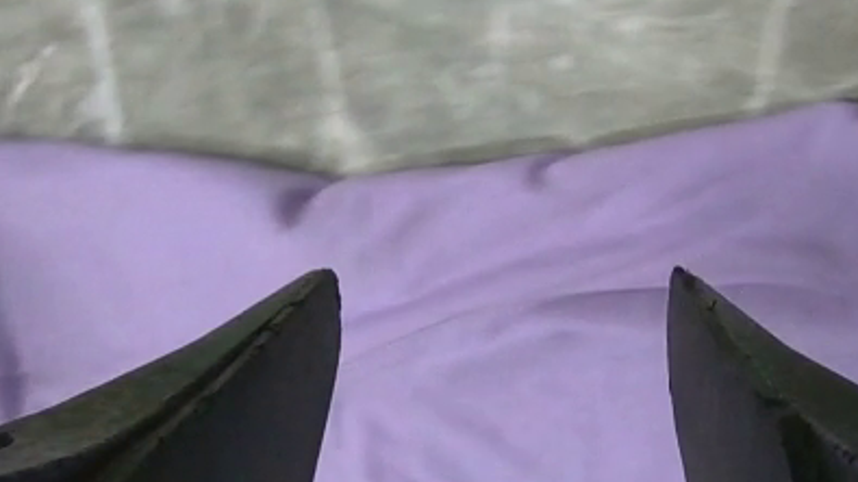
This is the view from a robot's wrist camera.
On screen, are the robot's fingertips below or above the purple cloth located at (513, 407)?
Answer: above
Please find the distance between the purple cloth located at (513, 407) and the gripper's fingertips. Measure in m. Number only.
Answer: 0.136
